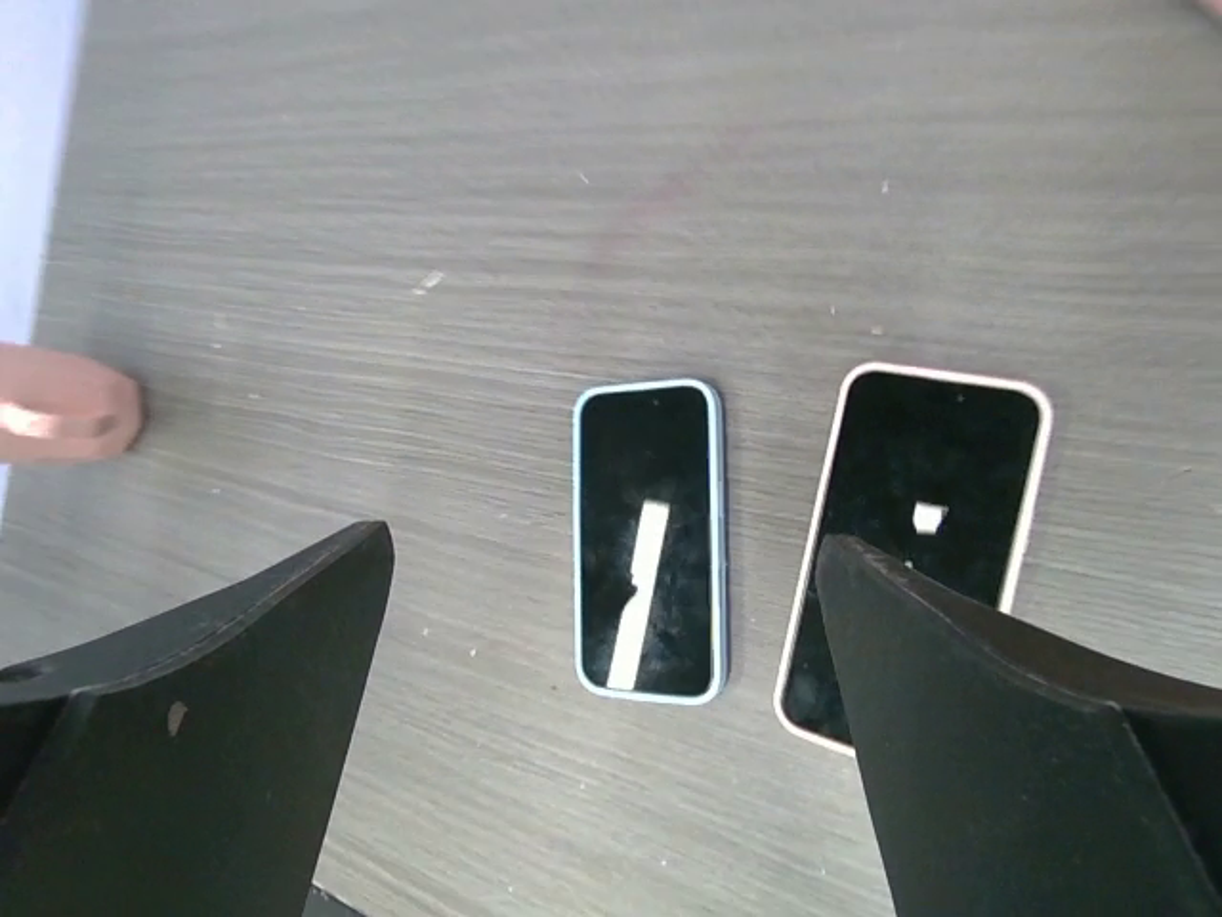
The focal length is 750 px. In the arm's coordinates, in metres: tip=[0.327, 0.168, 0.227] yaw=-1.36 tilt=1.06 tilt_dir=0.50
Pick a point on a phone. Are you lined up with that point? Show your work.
Phone: pixel (646, 438)
Where the gripper would land if lowered vertically: (816, 548)
Offset right in the picture ≈ -0.079 m
Offset up in the picture ≈ 0.053 m
Picture right, in the arm's axes = (cos(yaw), sin(yaw)) = (cos(-1.36), sin(-1.36)) = (0.209, -0.978)
Picture up, in the arm's axes = (-sin(yaw), cos(yaw)) = (0.978, 0.209)
Move = offset right × picture right + offset up × picture up = -0.079 × (0.209, -0.978) + 0.053 × (0.978, 0.209) = (0.035, 0.088) m
Target = tip + move = (0.327, 0.168) + (0.035, 0.088) = (0.362, 0.256) m
Length of the move = √(0.035² + 0.088²) = 0.095 m
Lined up (within 0.02 m)? 0.095 ≥ 0.02, so no
